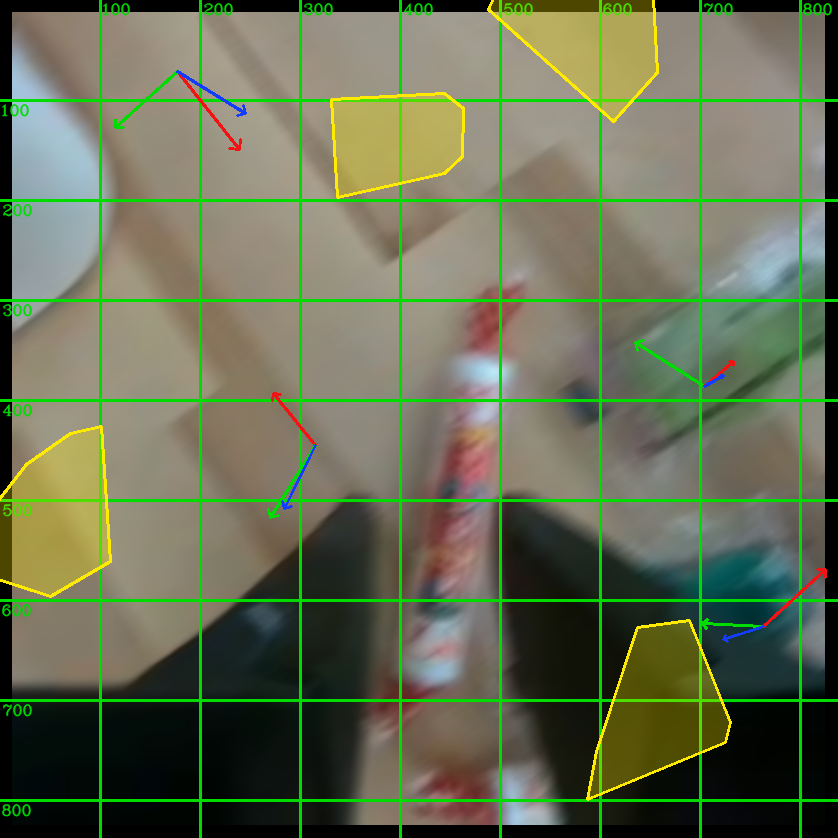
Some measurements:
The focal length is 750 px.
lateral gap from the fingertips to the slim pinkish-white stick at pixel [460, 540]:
4 millimeters to the right
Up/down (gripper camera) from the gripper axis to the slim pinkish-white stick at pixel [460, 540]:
down
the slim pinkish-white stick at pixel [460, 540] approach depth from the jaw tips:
27 millimeters
